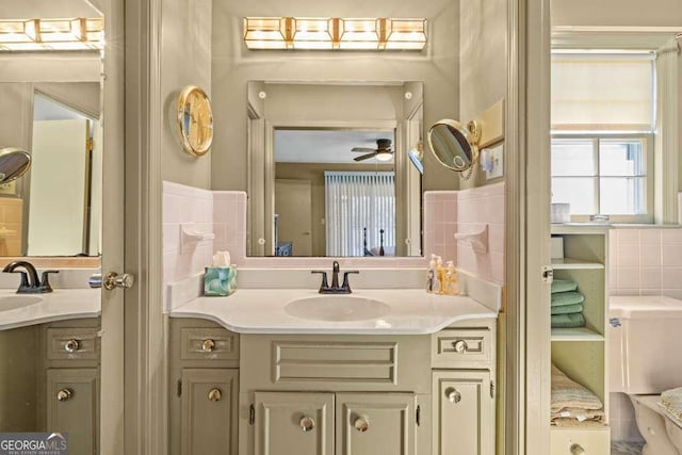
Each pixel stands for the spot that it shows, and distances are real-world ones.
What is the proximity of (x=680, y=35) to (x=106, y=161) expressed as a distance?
2.87 meters

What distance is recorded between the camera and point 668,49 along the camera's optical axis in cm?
202

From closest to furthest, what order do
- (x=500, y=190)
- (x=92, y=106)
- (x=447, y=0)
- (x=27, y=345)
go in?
(x=27, y=345), (x=92, y=106), (x=500, y=190), (x=447, y=0)

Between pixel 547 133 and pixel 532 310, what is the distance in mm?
649

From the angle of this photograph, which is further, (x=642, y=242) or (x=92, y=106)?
(x=642, y=242)

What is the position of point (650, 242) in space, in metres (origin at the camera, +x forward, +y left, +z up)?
(2.03, -1.74, -0.08)

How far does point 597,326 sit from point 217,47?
2329 millimetres

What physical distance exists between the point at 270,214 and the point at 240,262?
11.9 inches

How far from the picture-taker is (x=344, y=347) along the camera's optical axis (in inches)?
52.2

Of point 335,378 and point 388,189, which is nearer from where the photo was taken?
point 335,378

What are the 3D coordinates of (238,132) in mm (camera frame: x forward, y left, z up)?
(1948, 555, 512)

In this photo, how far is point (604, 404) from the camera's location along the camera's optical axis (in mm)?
1607

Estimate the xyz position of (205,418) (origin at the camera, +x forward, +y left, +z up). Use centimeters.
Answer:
(143, 54, -76)

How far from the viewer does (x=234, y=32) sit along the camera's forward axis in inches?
75.9

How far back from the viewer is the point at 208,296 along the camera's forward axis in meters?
1.70

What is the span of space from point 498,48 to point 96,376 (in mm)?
1950

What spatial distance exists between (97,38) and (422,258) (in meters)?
1.66

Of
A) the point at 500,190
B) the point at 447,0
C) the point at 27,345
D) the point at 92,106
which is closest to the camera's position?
the point at 27,345

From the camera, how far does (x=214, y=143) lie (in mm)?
1937

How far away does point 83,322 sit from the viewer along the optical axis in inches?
46.4

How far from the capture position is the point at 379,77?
194cm

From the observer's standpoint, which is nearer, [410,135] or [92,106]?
[92,106]

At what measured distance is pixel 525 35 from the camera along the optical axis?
52.0 inches
